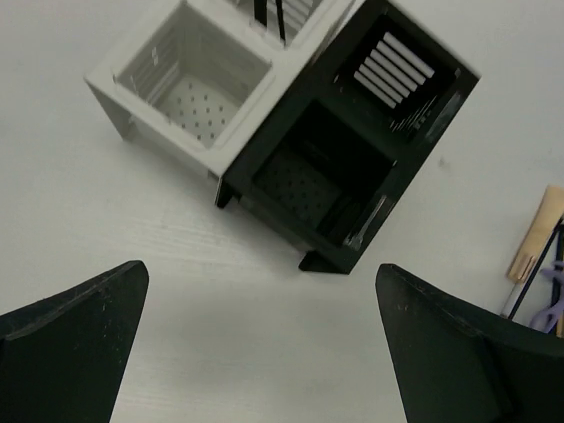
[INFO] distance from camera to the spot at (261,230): 38.4 centimetres
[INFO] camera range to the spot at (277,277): 38.0 centimetres
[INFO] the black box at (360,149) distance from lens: 29.4 centimetres
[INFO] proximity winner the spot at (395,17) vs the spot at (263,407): the spot at (395,17)
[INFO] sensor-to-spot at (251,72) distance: 29.7 centimetres
